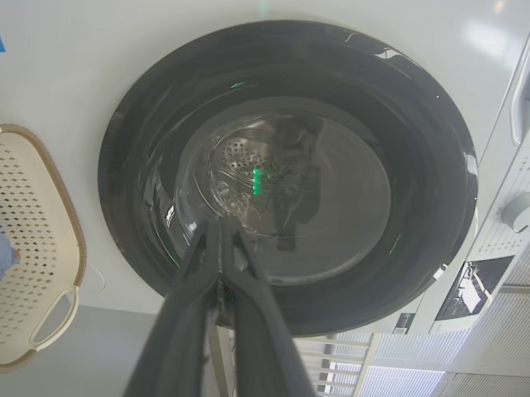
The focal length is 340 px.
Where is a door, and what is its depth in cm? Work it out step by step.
Pixel: (133, 156)
Edges: (111, 118), (468, 227)
Size in the image = sqrt((468 - 111)^2 + (227 - 118)^2) = 373 px
Actual size ≈ 44.9 cm
Distance from the camera = focal length * actual size / size in the image = 340 * 44.9 / 373 = 40.9 cm
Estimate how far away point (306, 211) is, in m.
0.53
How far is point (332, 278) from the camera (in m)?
0.51
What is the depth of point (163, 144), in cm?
40.6
